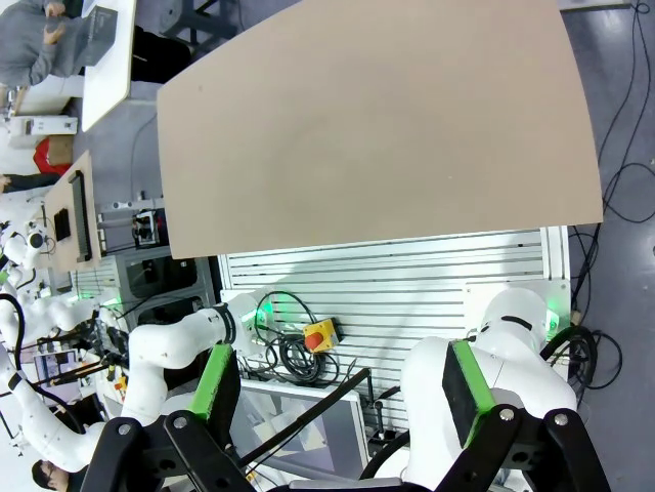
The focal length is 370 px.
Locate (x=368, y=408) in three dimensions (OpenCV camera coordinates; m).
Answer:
(0.110, 0.433, 0.966)

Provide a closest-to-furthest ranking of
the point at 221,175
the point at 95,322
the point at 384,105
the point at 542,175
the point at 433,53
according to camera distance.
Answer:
the point at 542,175
the point at 433,53
the point at 384,105
the point at 221,175
the point at 95,322

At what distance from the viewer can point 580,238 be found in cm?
119.9

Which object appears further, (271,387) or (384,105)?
(271,387)

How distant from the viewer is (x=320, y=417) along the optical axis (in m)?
1.010

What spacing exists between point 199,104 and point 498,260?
3.005 feet

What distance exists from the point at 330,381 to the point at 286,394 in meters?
0.145

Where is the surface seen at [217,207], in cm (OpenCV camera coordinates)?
(-31.2, -12.4, 100.3)

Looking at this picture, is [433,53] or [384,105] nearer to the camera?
[433,53]

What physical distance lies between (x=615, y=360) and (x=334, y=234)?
131.6cm

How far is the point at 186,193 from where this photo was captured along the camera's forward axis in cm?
107.5

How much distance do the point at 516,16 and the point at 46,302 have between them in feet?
7.590

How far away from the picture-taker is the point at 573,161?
20.28 inches

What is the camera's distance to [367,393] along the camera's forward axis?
0.986m

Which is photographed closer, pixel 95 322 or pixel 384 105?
pixel 384 105

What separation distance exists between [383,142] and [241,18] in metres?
1.967

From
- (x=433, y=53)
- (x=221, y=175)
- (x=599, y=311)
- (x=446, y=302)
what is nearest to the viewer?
(x=433, y=53)

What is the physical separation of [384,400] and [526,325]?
519mm

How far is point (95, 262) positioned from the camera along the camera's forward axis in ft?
5.273

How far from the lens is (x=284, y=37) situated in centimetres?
80.0

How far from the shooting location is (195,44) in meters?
2.137

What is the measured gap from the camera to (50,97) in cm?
320.6

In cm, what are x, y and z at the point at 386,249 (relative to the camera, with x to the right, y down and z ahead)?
(13.7, -0.6, 88.6)
